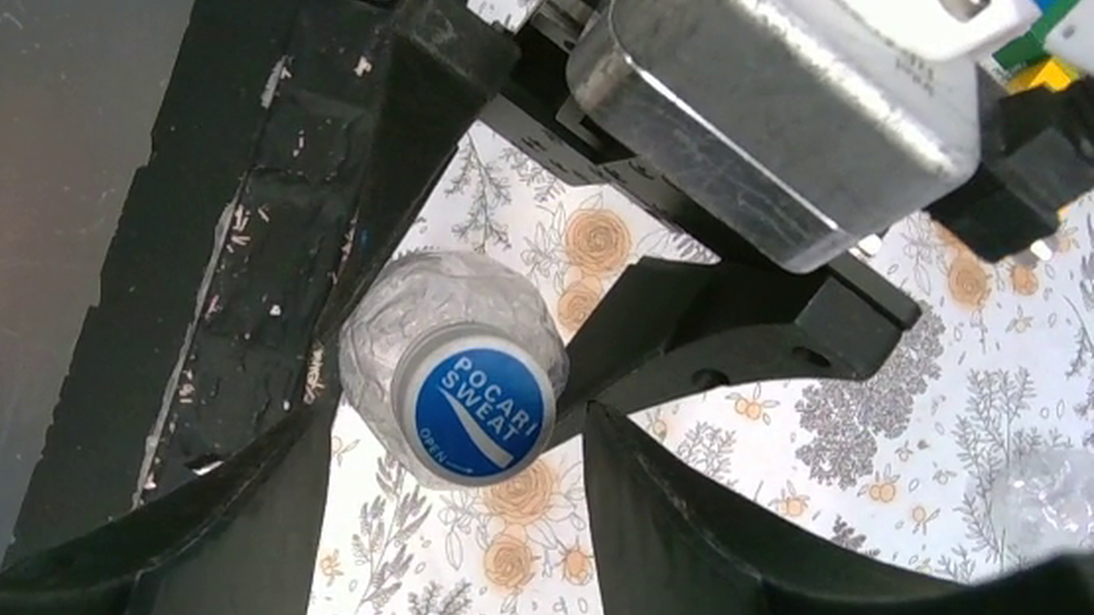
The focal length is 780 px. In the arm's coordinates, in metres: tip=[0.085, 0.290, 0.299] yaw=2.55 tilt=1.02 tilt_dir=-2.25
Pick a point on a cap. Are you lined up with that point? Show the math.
Cap: pixel (474, 399)
Going straight down, the gripper lands at: (456, 419)
Gap right in the image ≈ 0.002 m
Gap up in the image ≈ 0.004 m
Image right, in the arm's axes = (cos(yaw), sin(yaw)) = (cos(2.55), sin(2.55)) = (-0.830, 0.558)
Image up, in the arm's axes = (-sin(yaw), cos(yaw)) = (-0.558, -0.830)
Move = gap right × image right + gap up × image up = 0.002 × (-0.830, 0.558) + 0.004 × (-0.558, -0.830) = (-0.004, -0.002) m
New position = tip + move = (0.085, 0.290) + (-0.004, -0.002) = (0.081, 0.288) m
Length of the move = √((-0.004)² + (-0.002)²) = 0.004 m
Lined up (within 0.02 m)? 0.004 < 0.02, so yes
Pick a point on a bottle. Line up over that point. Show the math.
Bottle: pixel (452, 349)
Going straight down, the gripper lands at: (456, 419)
Gap right in the image ≈ -0.002 m
Gap up in the image ≈ 0.013 m
Image right, in the arm's axes = (cos(yaw), sin(yaw)) = (cos(2.55), sin(2.55)) = (-0.830, 0.558)
Image up, in the arm's axes = (-sin(yaw), cos(yaw)) = (-0.558, -0.830)
Move = gap right × image right + gap up × image up = -0.002 × (-0.830, 0.558) + 0.013 × (-0.558, -0.830) = (-0.006, -0.012) m
New position = tip + move = (0.085, 0.290) + (-0.006, -0.012) = (0.079, 0.278) m
Length of the move = √((-0.006)² + (-0.012)²) = 0.013 m
Lined up before moving (within 0.02 m)? 0.013 < 0.02, so yes
